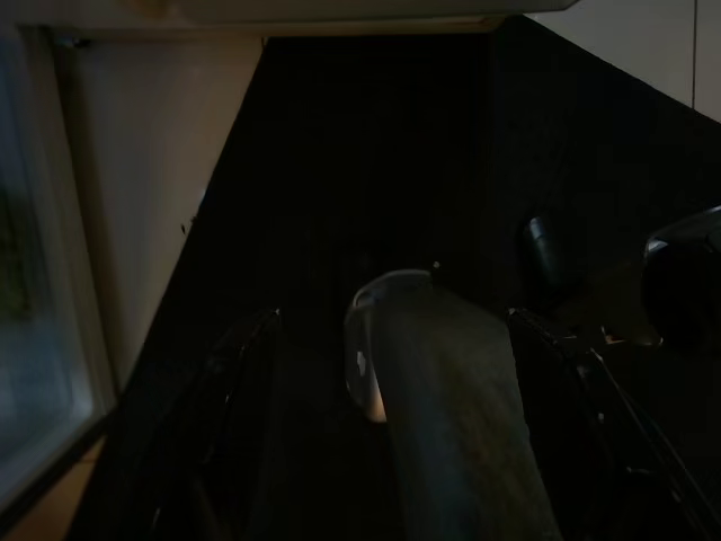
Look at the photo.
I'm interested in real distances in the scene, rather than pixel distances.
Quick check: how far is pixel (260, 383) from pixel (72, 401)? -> About 63.4cm
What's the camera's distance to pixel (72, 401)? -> About 59.3cm
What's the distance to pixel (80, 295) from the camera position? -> About 60.4cm
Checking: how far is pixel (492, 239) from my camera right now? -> About 65.6cm
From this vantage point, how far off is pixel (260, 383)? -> About 9.0cm
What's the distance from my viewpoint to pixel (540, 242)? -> About 65.5cm
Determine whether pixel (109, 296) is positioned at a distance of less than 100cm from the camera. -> Yep
